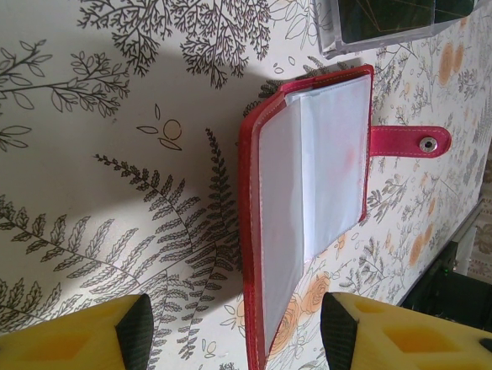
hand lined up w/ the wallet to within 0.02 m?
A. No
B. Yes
A.
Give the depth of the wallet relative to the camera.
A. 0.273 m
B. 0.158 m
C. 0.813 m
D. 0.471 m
B.
